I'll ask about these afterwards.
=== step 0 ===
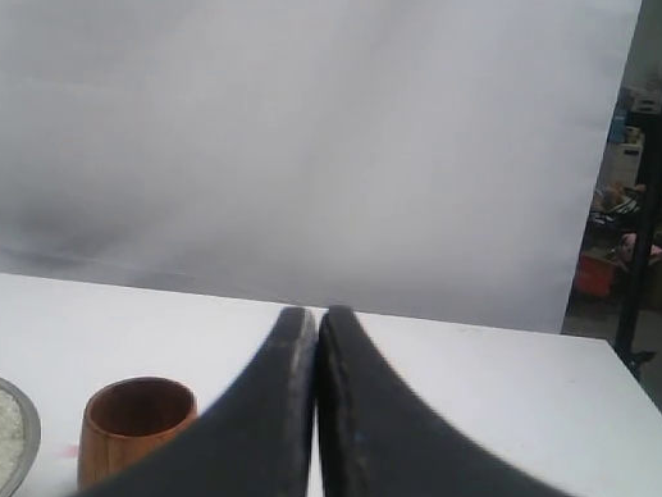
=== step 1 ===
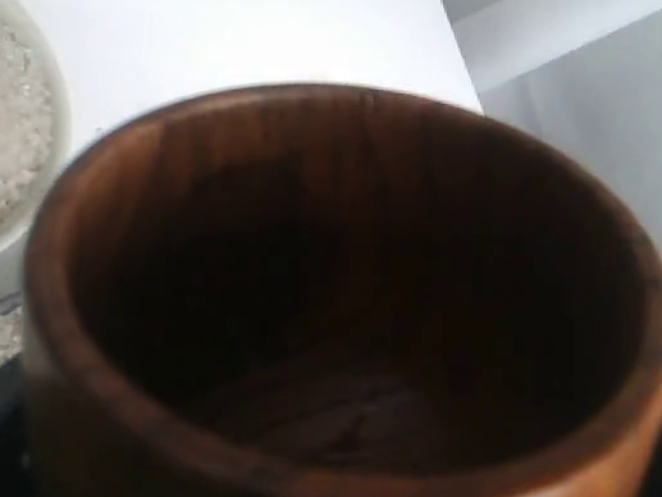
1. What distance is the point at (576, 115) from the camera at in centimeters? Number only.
61.5
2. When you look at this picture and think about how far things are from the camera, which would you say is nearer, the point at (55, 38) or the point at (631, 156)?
point at (55, 38)
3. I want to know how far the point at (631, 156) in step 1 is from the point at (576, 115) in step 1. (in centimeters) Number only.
6.5
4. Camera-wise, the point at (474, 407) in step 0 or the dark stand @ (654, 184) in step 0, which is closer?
point at (474, 407) in step 0
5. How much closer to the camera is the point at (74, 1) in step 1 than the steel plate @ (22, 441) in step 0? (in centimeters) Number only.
13.1
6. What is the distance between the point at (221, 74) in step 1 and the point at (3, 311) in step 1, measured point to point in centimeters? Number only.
18.5
